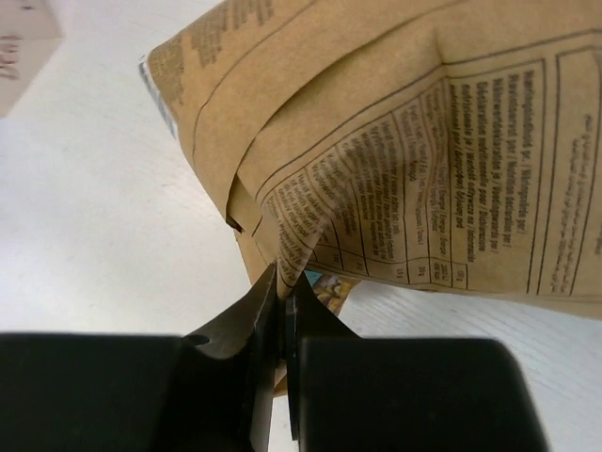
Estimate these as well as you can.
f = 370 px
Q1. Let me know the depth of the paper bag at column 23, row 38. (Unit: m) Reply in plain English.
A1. Depth: 0.272 metres.

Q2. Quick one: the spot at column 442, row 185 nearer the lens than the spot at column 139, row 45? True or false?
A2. true

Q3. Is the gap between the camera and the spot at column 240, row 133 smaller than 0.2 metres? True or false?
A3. true

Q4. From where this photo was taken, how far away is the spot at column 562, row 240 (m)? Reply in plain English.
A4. It's roughly 0.118 metres from the lens.

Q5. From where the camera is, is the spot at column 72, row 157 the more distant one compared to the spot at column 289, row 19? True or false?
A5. true

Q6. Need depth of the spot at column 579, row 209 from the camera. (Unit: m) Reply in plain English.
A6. It's roughly 0.110 metres from the lens.

